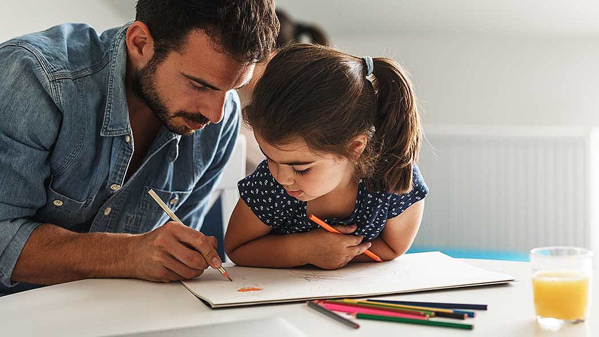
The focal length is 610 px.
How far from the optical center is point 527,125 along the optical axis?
11.2ft

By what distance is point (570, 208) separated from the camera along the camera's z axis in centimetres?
331

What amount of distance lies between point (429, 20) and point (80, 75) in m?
2.53

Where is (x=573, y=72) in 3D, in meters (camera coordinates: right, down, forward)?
(1.49, -0.52, 3.35)

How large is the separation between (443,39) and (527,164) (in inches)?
33.5

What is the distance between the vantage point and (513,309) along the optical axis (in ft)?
2.57

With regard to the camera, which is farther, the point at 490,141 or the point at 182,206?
the point at 490,141

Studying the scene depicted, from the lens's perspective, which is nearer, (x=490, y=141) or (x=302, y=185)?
(x=302, y=185)

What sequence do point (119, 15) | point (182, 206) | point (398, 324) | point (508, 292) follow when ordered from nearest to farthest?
1. point (398, 324)
2. point (508, 292)
3. point (182, 206)
4. point (119, 15)

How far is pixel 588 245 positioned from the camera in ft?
10.8

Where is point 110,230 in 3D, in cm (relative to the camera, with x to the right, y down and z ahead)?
(-41, 14, 135)

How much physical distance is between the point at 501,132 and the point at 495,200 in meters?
0.37

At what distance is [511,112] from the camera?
11.3 ft

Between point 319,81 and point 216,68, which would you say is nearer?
point 319,81

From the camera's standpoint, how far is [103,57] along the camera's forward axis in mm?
1257

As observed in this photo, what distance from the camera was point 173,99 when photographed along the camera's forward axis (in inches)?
50.1

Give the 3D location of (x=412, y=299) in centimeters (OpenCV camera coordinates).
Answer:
(15, 18, 84)

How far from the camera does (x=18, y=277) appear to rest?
1110 mm

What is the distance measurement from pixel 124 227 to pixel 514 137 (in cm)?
256

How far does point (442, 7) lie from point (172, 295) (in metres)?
2.73

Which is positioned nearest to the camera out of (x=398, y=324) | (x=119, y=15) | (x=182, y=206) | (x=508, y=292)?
(x=398, y=324)

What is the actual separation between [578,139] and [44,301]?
307 cm

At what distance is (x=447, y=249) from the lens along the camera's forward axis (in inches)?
138
